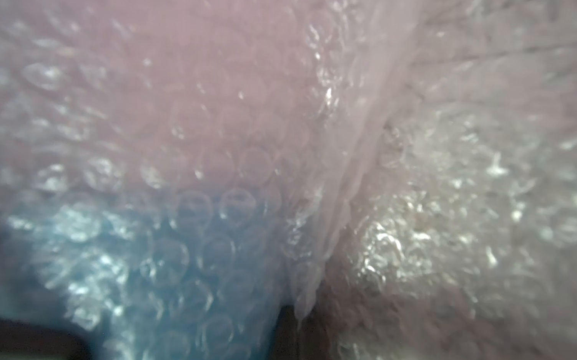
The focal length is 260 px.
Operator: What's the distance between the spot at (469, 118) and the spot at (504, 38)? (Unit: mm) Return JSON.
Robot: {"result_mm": 18}
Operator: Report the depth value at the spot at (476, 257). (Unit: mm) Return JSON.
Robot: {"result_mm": 61}
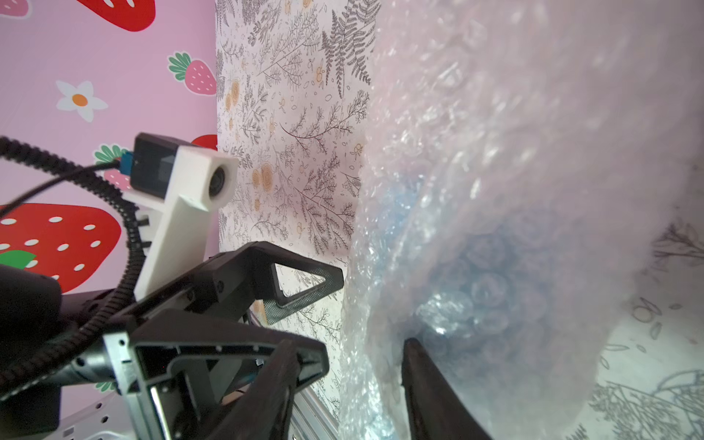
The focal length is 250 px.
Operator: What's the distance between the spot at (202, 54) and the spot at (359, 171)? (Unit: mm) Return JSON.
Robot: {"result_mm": 557}
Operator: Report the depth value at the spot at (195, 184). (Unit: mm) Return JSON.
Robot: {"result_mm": 120}
